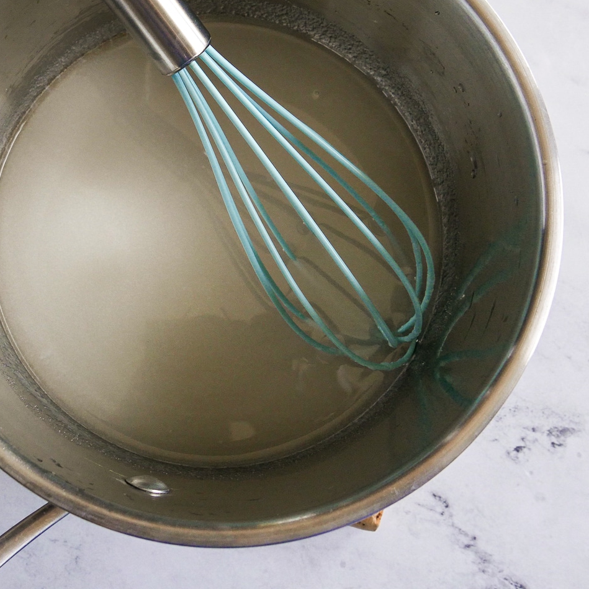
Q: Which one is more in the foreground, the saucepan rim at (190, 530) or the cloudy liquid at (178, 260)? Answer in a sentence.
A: Looking at the saucepan rim at (190, 530) and the cloudy liquid at (178, 260), what sits nearer the lens is the saucepan rim.
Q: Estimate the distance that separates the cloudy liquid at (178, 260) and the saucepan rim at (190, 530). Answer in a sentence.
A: A straight line from the cloudy liquid at (178, 260) to the saucepan rim at (190, 530) would be 9.6 centimetres long.
